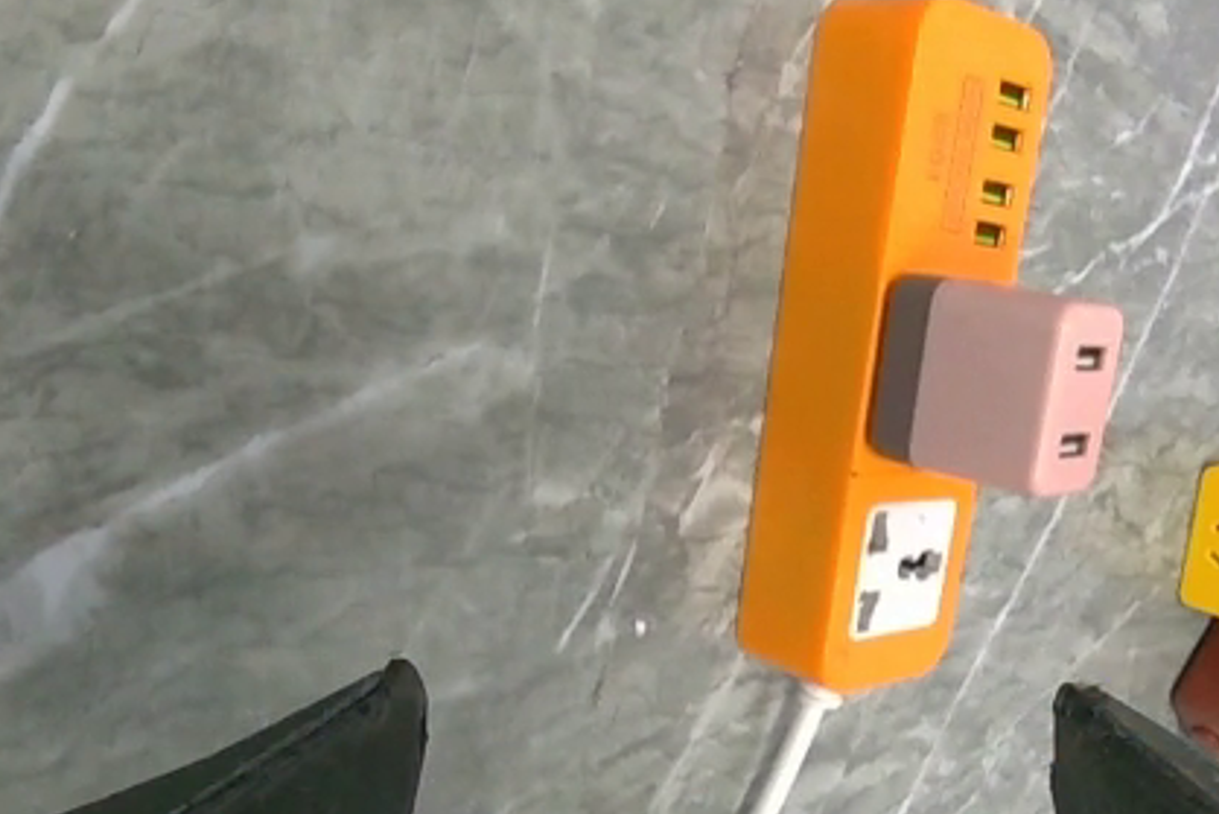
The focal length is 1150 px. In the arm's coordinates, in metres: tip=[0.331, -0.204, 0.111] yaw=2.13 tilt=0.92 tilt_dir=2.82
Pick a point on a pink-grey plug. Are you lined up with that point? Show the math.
Pink-grey plug: pixel (1004, 386)
Going straight down, the gripper lands at: (376, 529)
Gap right in the image ≈ 0.103 m
Gap up in the image ≈ 0.024 m
Image right, in the arm's axes = (cos(yaw), sin(yaw)) = (cos(2.13), sin(2.13)) = (-0.531, 0.848)
Image up, in the arm's axes = (-sin(yaw), cos(yaw)) = (-0.848, -0.531)
Move = gap right · image right + gap up · image up = 0.103 · (-0.531, 0.848) + 0.024 · (-0.848, -0.531) = (-0.075, 0.075) m
New position = tip + move = (0.331, -0.204) + (-0.075, 0.075) = (0.256, -0.129) m
Distance to move = √((-0.075)² + 0.075²) = 0.106 m
Lined up (within 0.02 m)? 0.106 ≥ 0.02, so no
